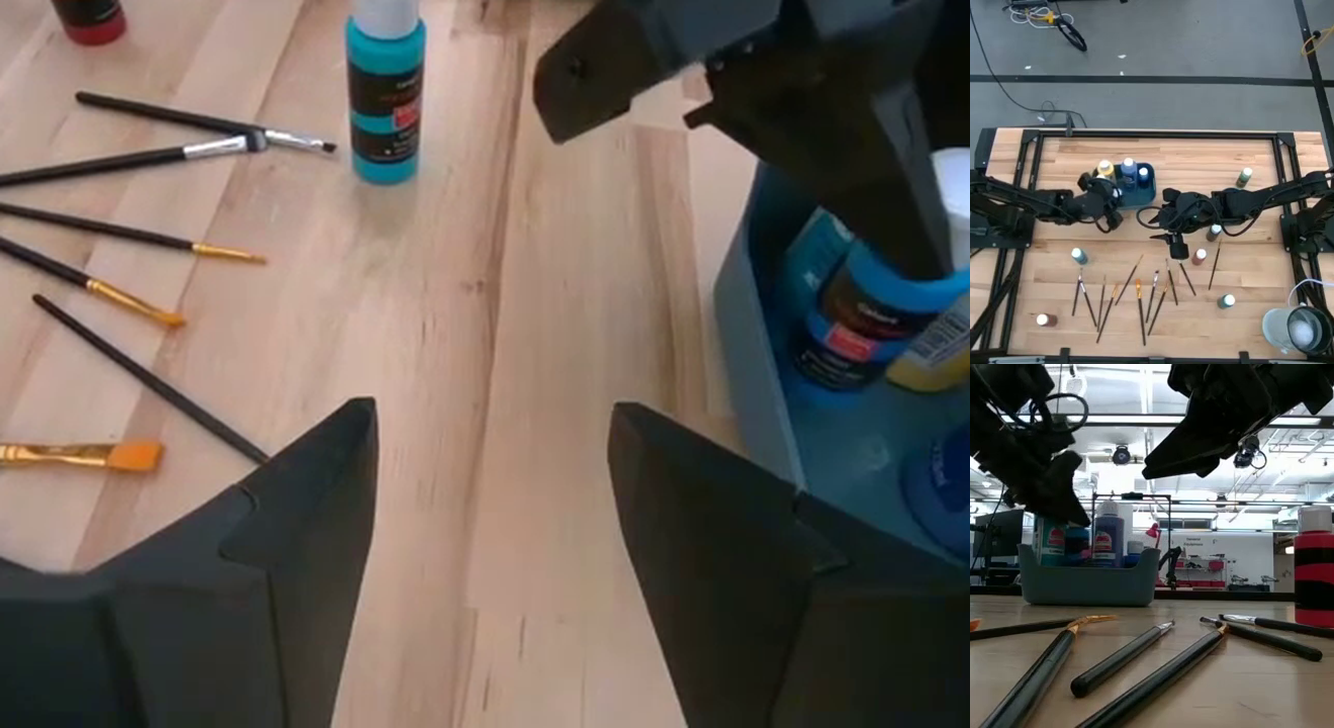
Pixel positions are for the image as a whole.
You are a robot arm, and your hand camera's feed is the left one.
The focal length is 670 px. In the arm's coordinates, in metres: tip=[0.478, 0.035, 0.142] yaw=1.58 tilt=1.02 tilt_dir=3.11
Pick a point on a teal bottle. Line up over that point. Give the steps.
Teal bottle: at (384, 96)
Where the gripper would land: (443, 676)
Offset right in the picture ≈ -0.032 m
Offset up in the picture ≈ 0.213 m
Picture right, in the arm's axes = (cos(yaw), sin(yaw)) = (cos(1.58), sin(1.58)) = (-0.009, 1.000)
Picture up, in the arm's axes = (-sin(yaw), cos(yaw)) = (-1.000, -0.009)
Move = offset right · picture right + offset up · picture up = -0.032 · (-0.009, 1.000) + 0.213 · (-1.000, -0.009) = (-0.213, -0.034) m
New position = tip + move = (0.478, 0.035) + (-0.213, -0.034) = (0.265, 0.001) m
Length of the move = √((-0.213)² + (-0.034)²) = 0.216 m
Already lined up (within 0.02 m)? 0.216 ≥ 0.02, so no
